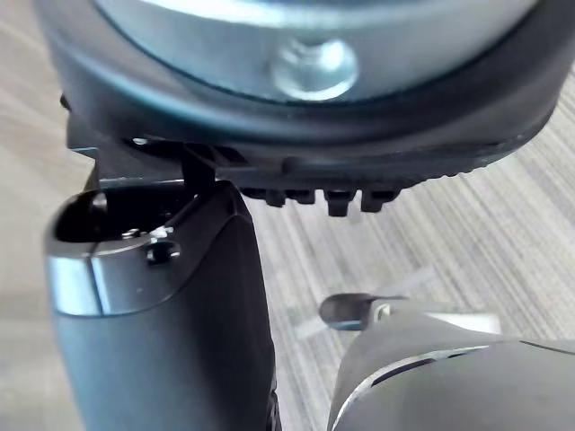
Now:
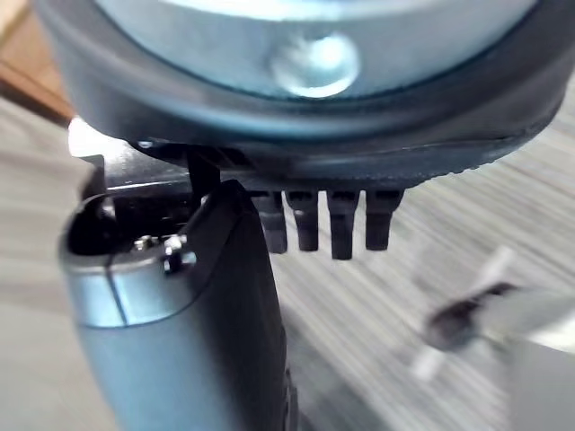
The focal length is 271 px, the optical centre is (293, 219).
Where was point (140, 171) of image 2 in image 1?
moved
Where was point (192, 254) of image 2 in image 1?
moved
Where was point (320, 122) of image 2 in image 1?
moved
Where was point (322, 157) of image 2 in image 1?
on the gripper
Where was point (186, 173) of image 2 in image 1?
moved
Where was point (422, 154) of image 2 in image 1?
on the gripper
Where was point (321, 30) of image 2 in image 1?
moved
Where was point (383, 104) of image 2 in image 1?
moved
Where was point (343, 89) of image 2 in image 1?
moved
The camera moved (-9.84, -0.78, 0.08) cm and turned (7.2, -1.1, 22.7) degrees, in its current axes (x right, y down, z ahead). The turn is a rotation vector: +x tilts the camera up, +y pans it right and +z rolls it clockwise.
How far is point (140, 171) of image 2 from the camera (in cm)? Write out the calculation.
Match in image 1: it moved, so can't triangulate
Estimated depth: about 5.5 cm
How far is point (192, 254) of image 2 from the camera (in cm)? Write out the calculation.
Match in image 1: it moved, so can't triangulate
Estimated depth: about 4.9 cm
